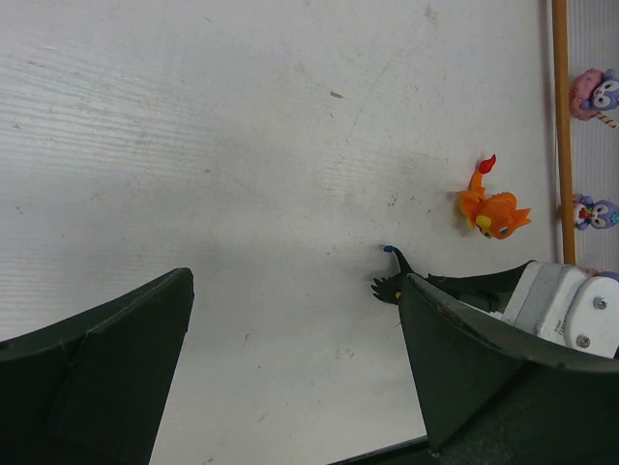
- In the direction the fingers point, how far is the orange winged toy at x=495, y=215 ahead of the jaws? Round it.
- Looks like 17 cm.
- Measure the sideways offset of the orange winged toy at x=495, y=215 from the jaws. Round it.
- Something like 18 cm to the right.
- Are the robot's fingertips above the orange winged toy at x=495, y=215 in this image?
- No.
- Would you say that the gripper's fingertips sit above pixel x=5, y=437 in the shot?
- Yes.
